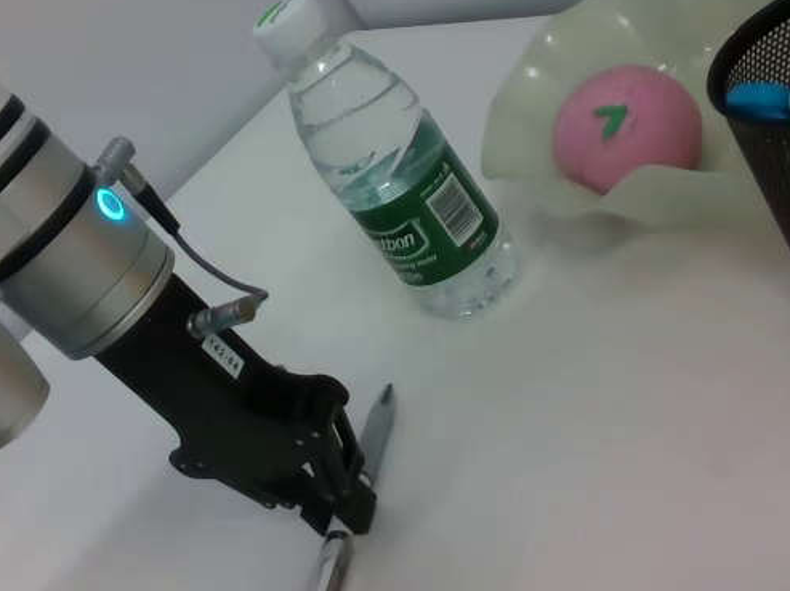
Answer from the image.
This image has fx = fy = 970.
Edge to edge, the bottle spans 59 millimeters.
A ruler laid along the bottle would read about 181 millimeters.
The distance between the lens and the bottle is 447 millimeters.
